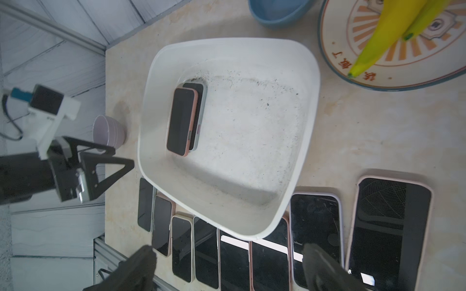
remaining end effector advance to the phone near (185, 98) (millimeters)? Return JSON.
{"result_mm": 326}

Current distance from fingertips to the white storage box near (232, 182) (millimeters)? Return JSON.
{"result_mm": 249}

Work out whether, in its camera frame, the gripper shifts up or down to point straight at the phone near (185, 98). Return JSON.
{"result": "up"}

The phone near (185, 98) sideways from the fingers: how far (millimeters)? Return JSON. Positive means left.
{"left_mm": 107}

